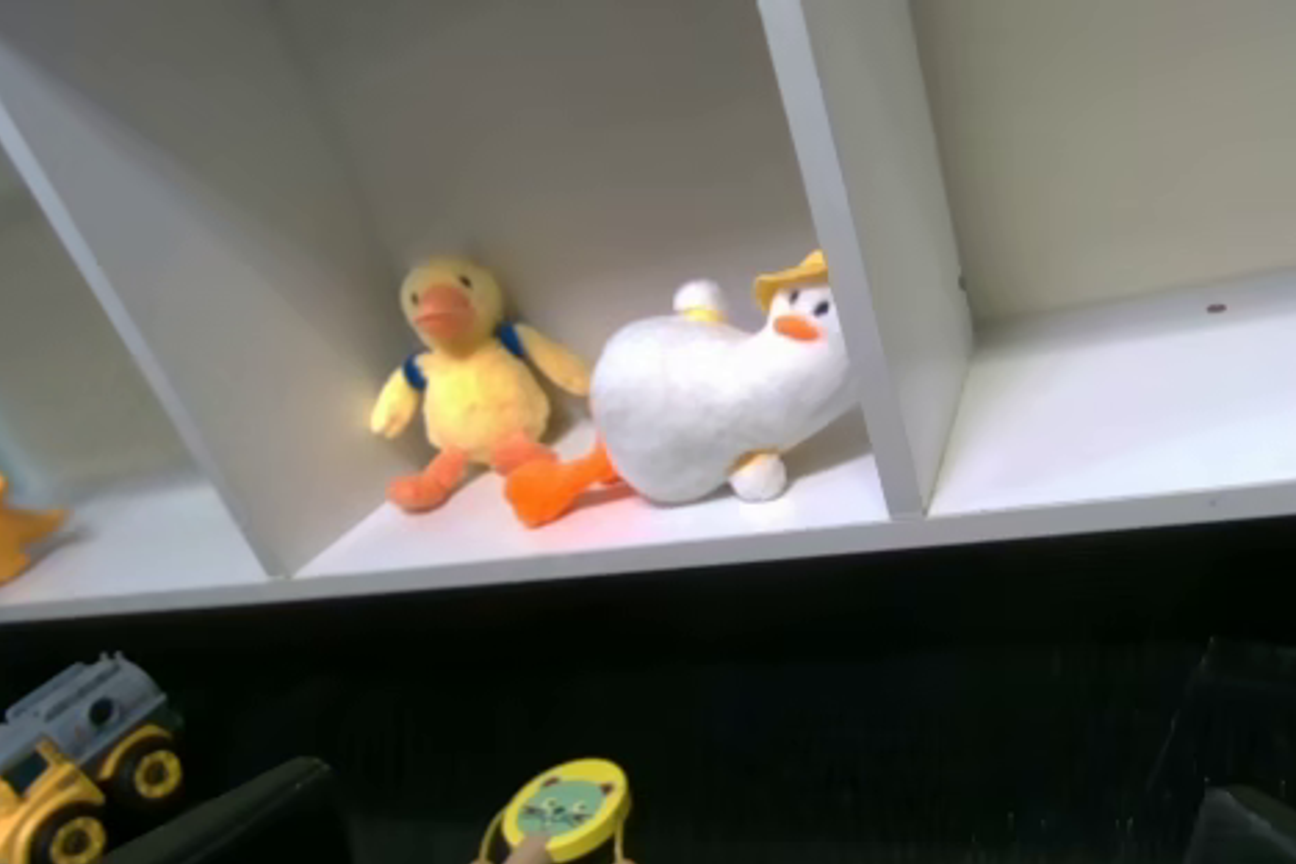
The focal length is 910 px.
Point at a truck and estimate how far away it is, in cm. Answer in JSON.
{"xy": [78, 751], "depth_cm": 41.9}
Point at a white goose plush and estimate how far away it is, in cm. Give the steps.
Position in the image: (713, 391)
Endpoints: (651, 319), (695, 496)
Size in pixels = √((695 − 651)² + (496 − 319)²) = 182 px
Physical size ≈ 7.4 cm
Depth = focal length × physical size ÷ size in pixels = 910 × 7.4 ÷ 182 = 37.0 cm
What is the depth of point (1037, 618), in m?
0.390
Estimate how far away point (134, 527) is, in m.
0.590
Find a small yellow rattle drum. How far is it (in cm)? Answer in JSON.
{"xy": [566, 815], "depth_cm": 34.1}
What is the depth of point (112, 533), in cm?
59.3
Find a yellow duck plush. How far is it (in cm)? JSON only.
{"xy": [486, 411], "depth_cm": 46.8}
